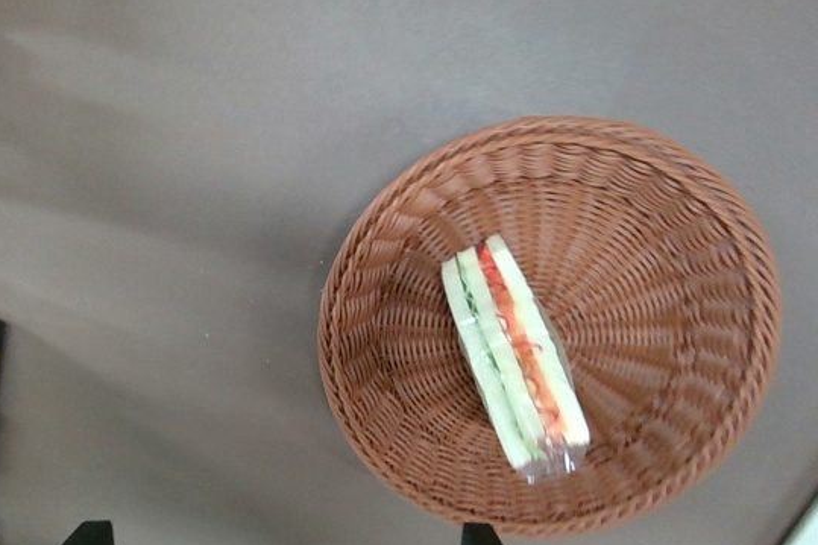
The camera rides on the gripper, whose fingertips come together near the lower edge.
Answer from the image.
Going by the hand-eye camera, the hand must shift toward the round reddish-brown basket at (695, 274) up.
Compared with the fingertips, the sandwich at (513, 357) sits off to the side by 12.1 centimetres right.
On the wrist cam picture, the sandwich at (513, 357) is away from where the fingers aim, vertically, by 1.0 centimetres up.
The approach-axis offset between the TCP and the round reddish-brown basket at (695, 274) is 24.4 centimetres.
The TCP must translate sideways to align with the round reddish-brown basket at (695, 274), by 25.7 centimetres right.
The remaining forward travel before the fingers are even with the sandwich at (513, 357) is 19.9 centimetres.
